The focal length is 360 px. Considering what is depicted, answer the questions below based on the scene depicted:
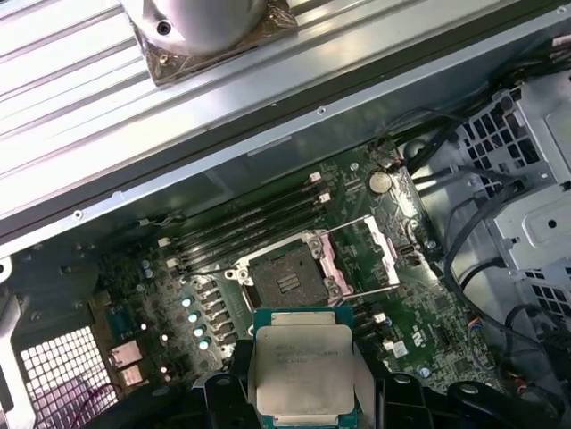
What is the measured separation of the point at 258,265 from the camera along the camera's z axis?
1.061 feet

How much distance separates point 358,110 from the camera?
0.628 ft

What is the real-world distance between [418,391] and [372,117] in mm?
194

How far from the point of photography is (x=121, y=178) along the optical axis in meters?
0.183

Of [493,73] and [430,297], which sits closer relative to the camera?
[493,73]

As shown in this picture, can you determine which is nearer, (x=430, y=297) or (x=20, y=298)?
(x=20, y=298)

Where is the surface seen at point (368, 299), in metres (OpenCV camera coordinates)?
(0.078, 0.074, 0.321)

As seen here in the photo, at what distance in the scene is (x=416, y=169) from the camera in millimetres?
341

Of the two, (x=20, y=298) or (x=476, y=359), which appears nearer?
(x=20, y=298)

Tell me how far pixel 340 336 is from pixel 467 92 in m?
0.267

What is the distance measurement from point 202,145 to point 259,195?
0.148 metres

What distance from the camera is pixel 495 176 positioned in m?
0.304

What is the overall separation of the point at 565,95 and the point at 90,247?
370mm

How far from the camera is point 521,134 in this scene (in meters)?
0.262

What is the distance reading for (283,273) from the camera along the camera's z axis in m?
0.322

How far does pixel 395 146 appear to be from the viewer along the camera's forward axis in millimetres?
332

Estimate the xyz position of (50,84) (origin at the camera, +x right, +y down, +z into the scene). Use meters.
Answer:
(-0.243, -0.140, 0.365)
